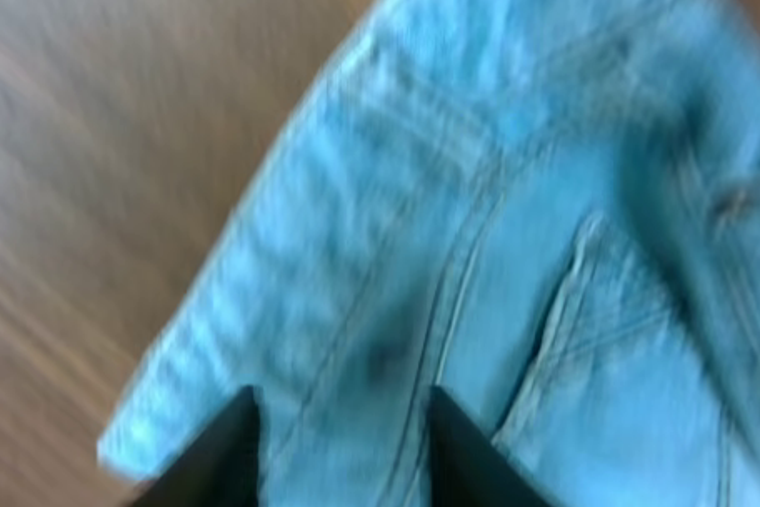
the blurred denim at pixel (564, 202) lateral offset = right: 3 in
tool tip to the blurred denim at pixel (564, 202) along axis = 4 in
